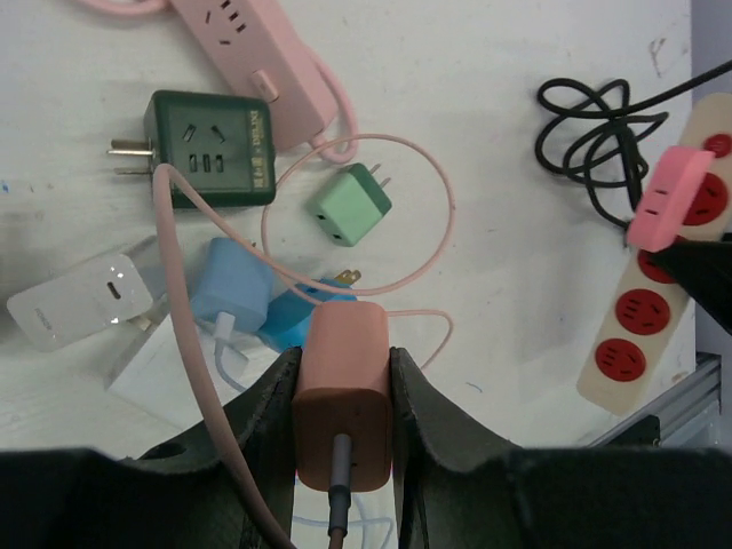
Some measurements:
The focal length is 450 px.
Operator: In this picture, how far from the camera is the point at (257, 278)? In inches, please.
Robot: 9.9 inches
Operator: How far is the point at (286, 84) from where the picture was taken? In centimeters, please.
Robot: 24.6 centimeters
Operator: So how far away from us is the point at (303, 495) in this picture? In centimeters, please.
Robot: 32.6 centimeters
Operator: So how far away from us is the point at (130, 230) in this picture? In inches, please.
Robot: 9.9 inches
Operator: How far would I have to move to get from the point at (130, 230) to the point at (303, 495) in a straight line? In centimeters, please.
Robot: 21.9 centimeters
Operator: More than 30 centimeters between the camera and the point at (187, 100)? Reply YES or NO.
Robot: NO
